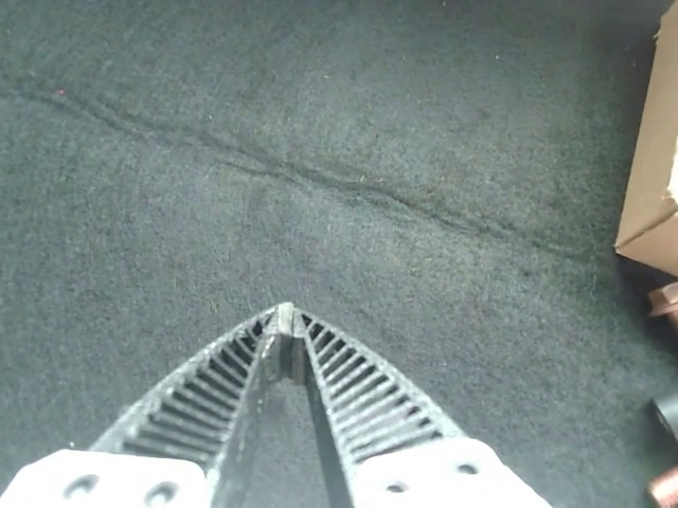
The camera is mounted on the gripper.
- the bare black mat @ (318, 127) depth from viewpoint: 23.1 cm.
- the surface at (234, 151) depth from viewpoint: 22.2 cm.
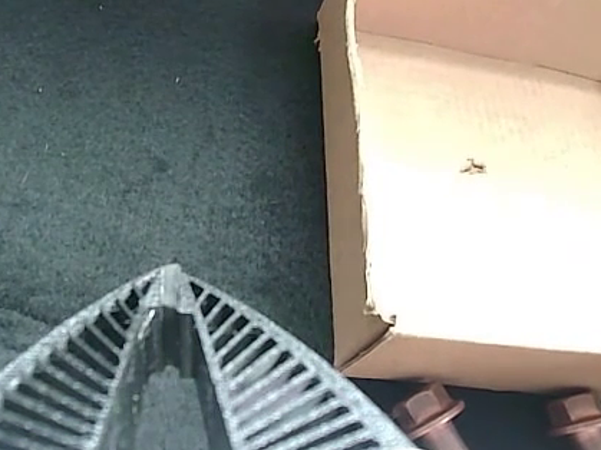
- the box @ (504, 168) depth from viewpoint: 27.3 cm.
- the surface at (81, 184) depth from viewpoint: 21.0 cm.
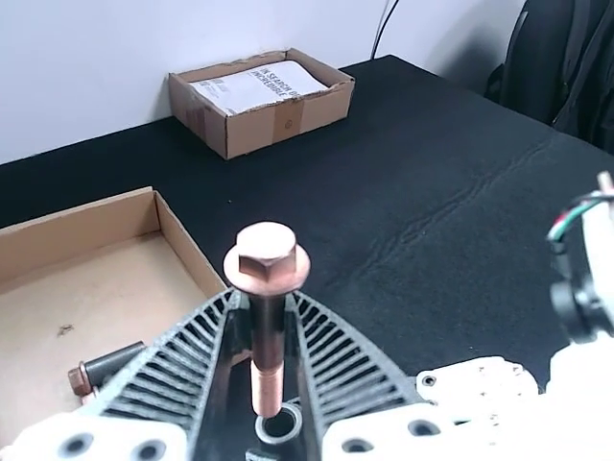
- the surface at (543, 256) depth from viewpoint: 42.4 cm.
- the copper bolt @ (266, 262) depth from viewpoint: 10.0 cm.
